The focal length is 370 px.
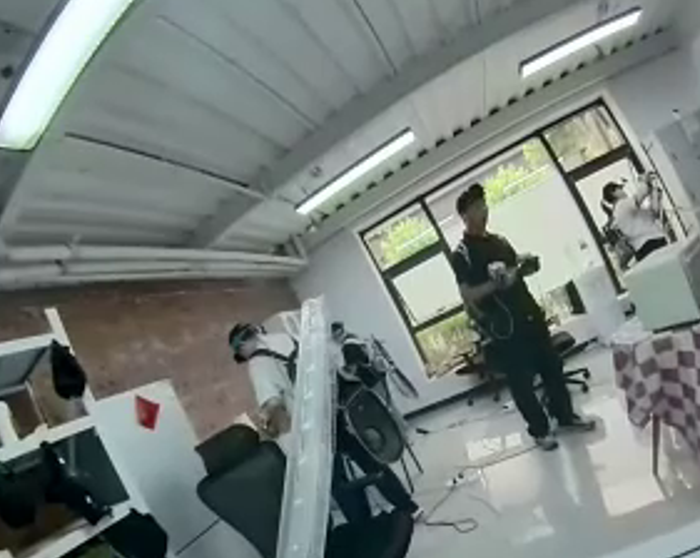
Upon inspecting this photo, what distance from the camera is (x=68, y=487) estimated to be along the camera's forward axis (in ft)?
3.494

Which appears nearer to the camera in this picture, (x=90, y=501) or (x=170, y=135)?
(x=90, y=501)

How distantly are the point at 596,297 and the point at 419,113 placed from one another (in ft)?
9.080

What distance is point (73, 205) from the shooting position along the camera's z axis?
232.5cm

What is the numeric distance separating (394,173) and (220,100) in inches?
120.40

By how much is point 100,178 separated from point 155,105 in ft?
2.215

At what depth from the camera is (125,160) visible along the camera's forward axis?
231.8 centimetres

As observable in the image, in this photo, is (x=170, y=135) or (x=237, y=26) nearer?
(x=237, y=26)

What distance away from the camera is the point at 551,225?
4.782 meters

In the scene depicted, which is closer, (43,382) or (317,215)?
(43,382)

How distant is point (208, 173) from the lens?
2978 millimetres

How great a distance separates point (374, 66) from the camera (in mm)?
2837

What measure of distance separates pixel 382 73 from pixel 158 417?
2.926 metres

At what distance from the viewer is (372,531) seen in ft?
4.715

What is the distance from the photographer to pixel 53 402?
1.762 metres

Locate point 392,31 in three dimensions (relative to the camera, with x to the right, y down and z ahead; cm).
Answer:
(32.8, -172.6, 255.9)

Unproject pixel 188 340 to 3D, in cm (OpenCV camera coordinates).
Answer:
(-145.5, 51.3, 318.6)
